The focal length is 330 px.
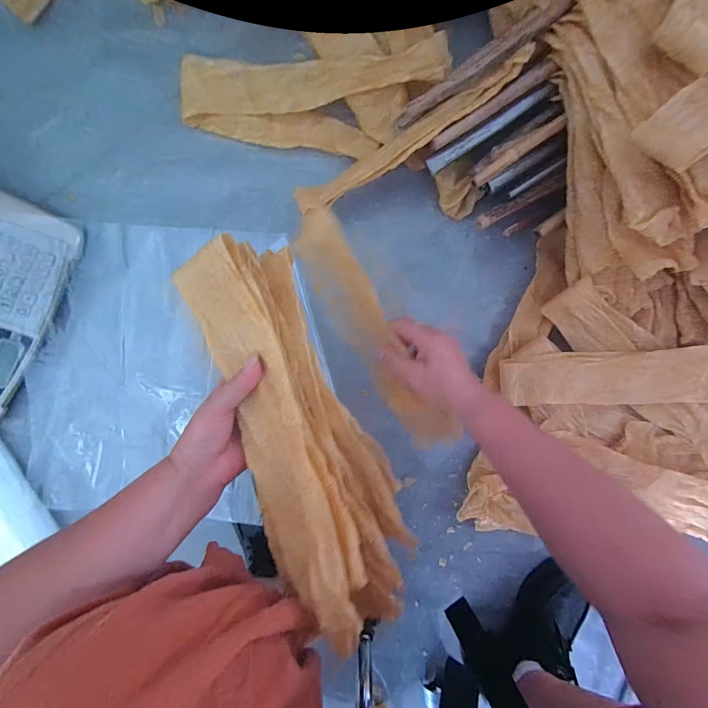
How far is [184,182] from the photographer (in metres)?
0.51

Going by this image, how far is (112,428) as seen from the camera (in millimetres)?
535

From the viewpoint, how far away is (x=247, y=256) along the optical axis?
31.8cm

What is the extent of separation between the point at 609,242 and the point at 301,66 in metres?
0.48

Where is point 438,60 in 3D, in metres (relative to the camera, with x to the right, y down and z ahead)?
(0.110, -0.380, 0.429)

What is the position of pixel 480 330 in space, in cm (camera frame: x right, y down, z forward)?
(20.7, -3.8, 54.2)

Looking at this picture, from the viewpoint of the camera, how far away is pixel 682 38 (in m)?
0.31

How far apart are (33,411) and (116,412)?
12.7cm

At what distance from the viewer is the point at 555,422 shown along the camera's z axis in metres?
0.48

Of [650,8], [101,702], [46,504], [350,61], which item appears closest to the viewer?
[101,702]

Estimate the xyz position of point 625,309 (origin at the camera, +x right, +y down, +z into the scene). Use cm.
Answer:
(36.7, -6.0, 44.9)

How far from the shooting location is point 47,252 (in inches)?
18.78

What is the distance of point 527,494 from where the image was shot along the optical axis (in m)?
0.30

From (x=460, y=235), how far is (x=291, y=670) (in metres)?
0.54

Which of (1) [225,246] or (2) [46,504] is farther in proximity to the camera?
(2) [46,504]

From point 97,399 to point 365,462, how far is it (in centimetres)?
46.8

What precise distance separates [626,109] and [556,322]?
24.4 cm

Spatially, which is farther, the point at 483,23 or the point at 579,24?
the point at 483,23

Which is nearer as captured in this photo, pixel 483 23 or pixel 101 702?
pixel 101 702

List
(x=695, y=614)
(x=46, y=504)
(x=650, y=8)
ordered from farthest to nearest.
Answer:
1. (x=46, y=504)
2. (x=650, y=8)
3. (x=695, y=614)

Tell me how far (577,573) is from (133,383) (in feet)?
1.98

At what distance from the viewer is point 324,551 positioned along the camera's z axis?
25.4 centimetres

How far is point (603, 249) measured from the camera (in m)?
0.41
